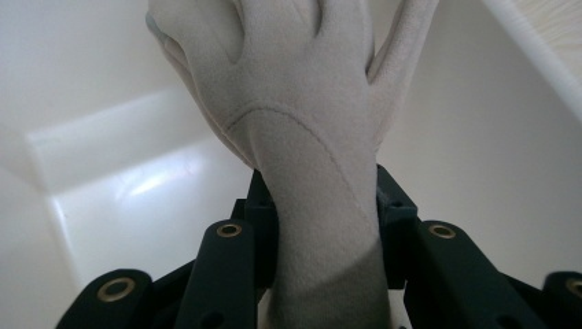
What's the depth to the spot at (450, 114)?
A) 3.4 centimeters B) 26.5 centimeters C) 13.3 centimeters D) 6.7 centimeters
B
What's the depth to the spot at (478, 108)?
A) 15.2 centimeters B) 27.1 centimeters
B
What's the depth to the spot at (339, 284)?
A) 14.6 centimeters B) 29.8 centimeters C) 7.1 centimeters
C
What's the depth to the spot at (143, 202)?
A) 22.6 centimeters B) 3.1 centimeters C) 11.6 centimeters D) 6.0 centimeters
A
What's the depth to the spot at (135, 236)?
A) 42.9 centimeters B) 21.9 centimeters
B
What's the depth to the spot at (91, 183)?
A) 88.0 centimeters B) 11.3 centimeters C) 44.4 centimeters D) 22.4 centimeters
D
